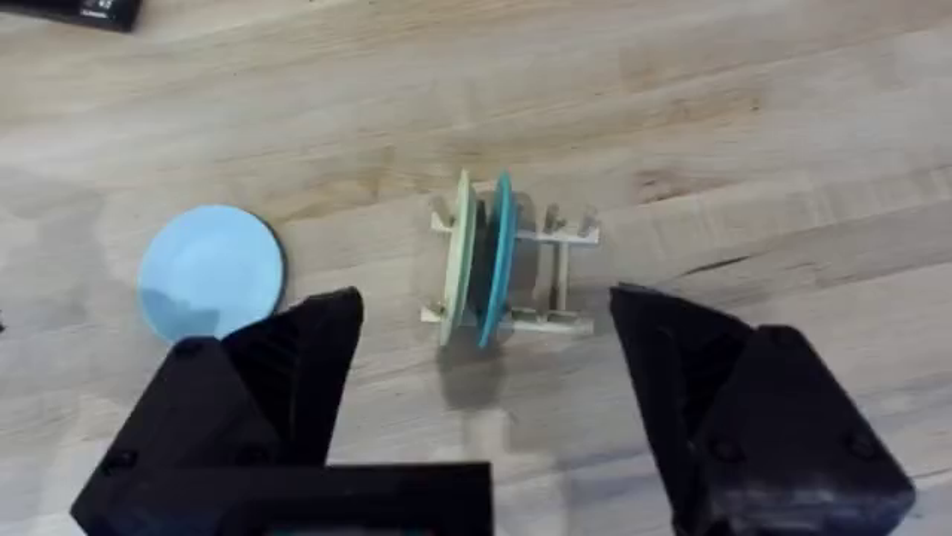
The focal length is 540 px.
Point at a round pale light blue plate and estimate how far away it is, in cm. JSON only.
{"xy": [213, 261], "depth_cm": 42.8}
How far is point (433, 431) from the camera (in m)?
0.399
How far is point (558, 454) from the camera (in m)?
0.390
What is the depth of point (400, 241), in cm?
42.6
